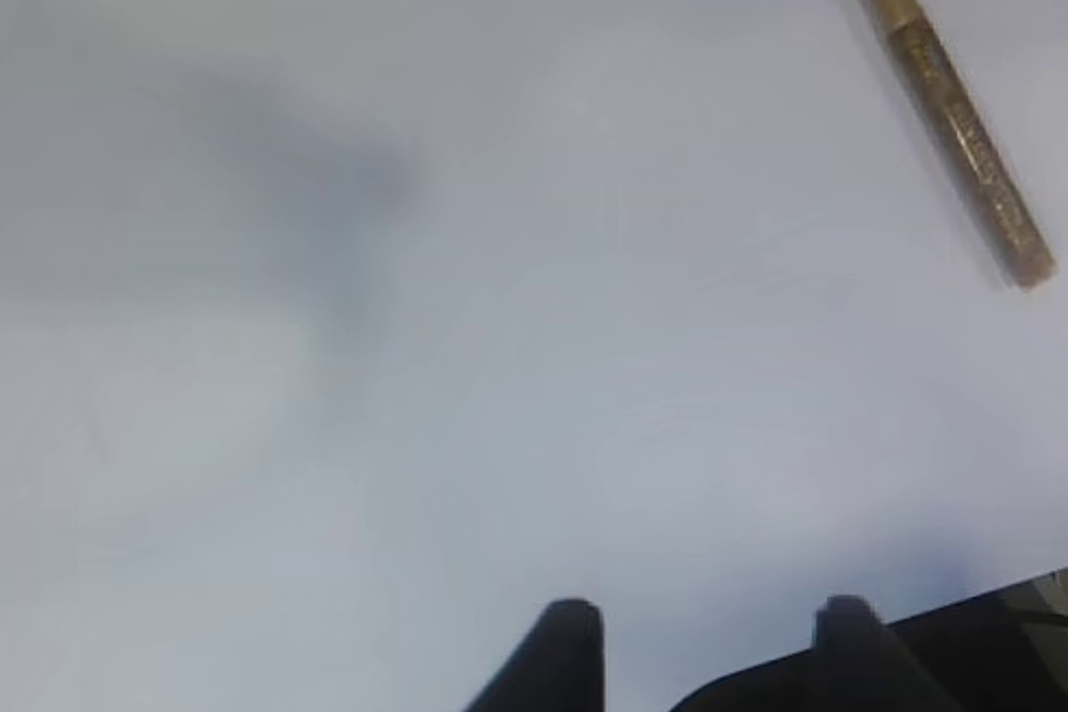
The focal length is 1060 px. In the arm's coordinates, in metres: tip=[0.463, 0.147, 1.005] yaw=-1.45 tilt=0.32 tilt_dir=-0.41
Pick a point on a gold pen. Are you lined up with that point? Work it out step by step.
Gold pen: at (943, 100)
Spot straight below the gripper: (583, 421)
Offset right in the picture ≈ 0.116 m
Offset up in the picture ≈ 0.106 m
Picture right, in the arm's axes = (cos(yaw), sin(yaw)) = (cos(-1.45), sin(-1.45)) = (0.121, -0.993)
Picture up, in the arm's axes = (-sin(yaw), cos(yaw)) = (0.993, 0.121)
Move = offset right · picture right + offset up · picture up = 0.116 · (0.121, -0.993) + 0.106 · (0.993, 0.121) = (0.119, -0.102) m
Goal = tip + move = (0.463, 0.147) + (0.119, -0.102) = (0.582, 0.045) m
Length of the move = √(0.119² + (-0.102)²) = 0.157 m
Lined up (within 0.02 m)? 0.157 ≥ 0.02, so no
